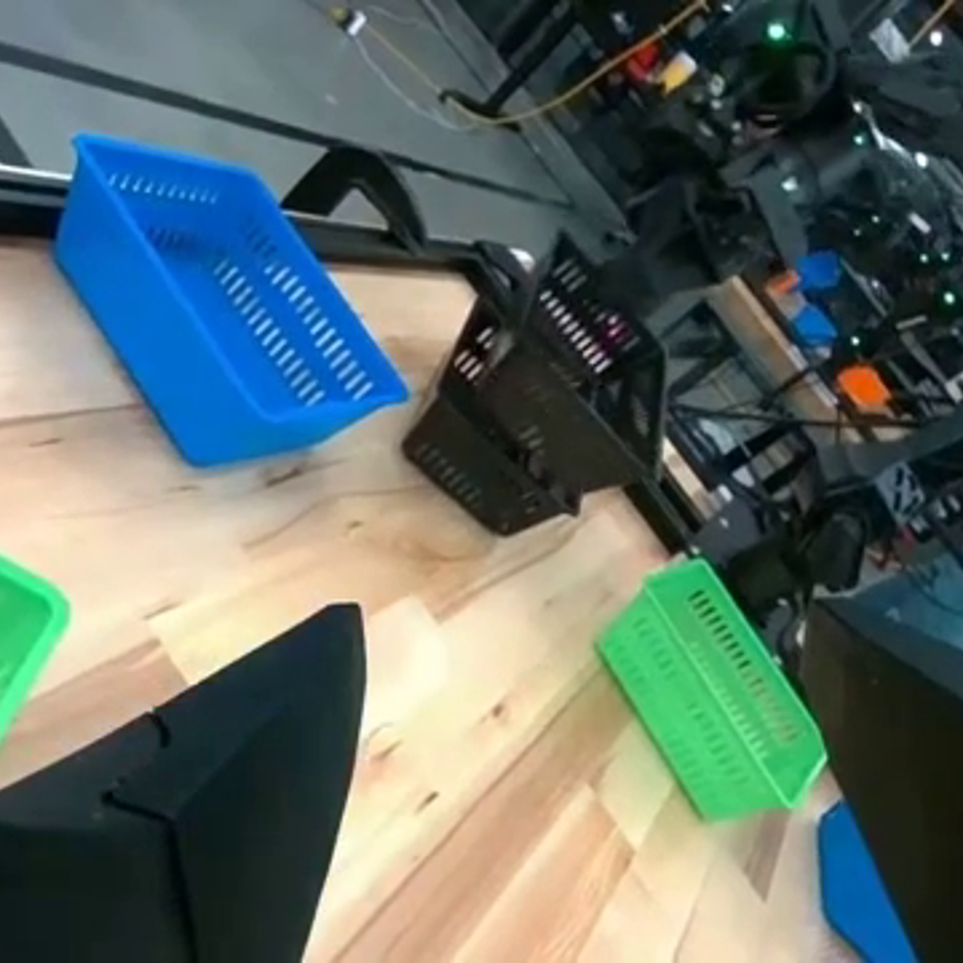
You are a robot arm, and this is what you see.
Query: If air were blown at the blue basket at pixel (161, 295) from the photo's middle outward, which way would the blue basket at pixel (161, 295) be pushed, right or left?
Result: left
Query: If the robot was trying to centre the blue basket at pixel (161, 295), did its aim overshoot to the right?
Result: yes
